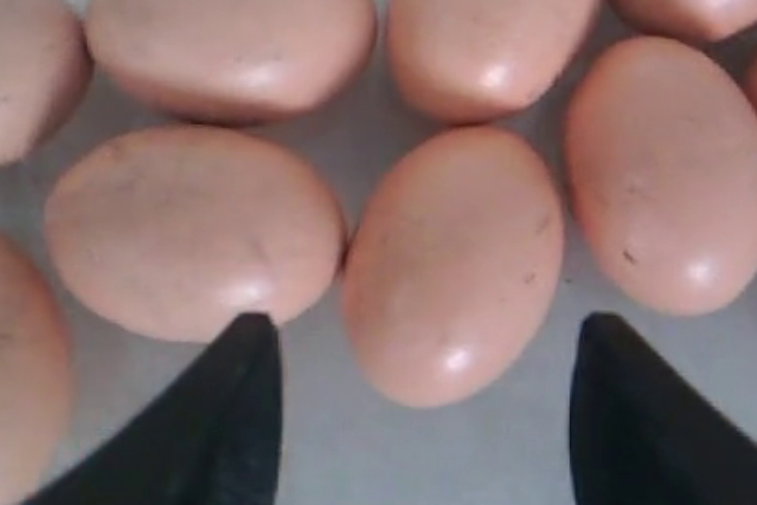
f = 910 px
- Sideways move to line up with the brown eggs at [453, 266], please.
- Estimate: 0.004 meters right.
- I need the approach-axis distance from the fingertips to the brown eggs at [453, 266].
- Estimated 0.044 meters.
